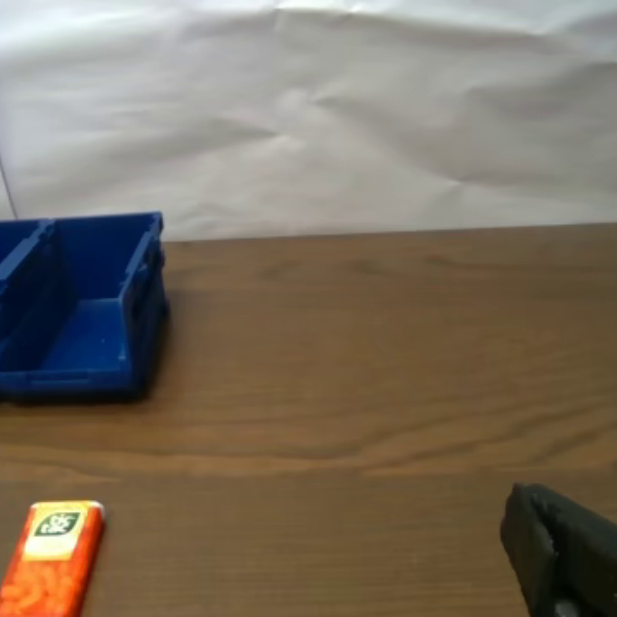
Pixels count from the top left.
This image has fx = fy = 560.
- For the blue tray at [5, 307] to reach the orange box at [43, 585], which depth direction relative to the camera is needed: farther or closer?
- closer
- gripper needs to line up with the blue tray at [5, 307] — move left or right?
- left
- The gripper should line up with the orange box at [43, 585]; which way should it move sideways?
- left
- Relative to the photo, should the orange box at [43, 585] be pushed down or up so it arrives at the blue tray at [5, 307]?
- up
